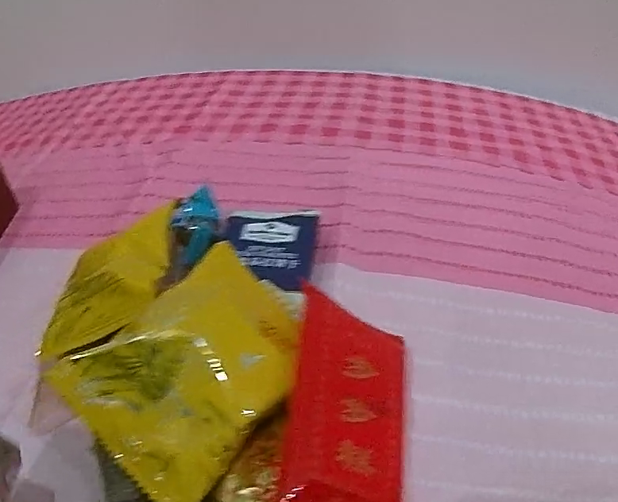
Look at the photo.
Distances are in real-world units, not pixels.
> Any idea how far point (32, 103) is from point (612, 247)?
The segment joining point (32, 103) and point (612, 247) has a length of 24.7 inches.
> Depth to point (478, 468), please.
From the lens, point (478, 468) is about 7.1 inches away.
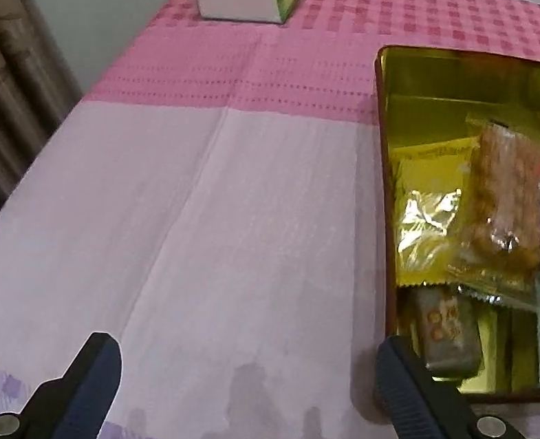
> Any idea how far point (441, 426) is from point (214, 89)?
The segment joining point (441, 426) and point (214, 89) has a length of 12.6 inches.
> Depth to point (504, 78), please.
From the lens, point (504, 78) is about 10.8 inches away.
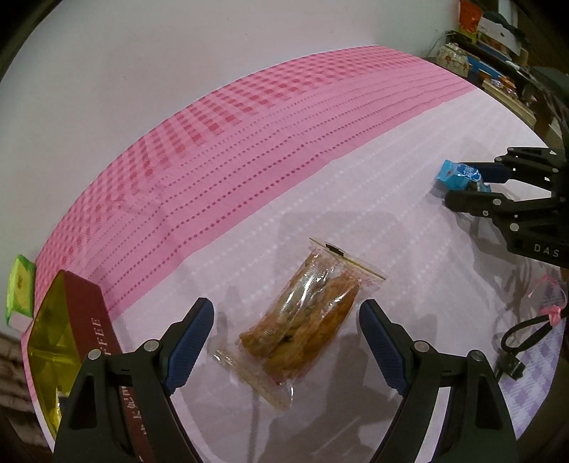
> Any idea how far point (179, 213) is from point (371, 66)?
The segment joining point (179, 213) and point (371, 66) has a length of 16.0 inches.
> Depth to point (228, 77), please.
From the lens, point (228, 77) is about 12.3 inches away.
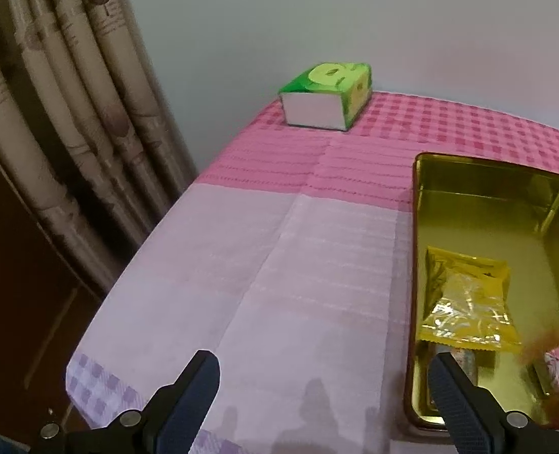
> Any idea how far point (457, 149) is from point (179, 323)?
The segment joining point (457, 149) and point (179, 323) has a length of 14.5 inches.
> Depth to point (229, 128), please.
From the lens, point (229, 128) is about 28.3 inches away.
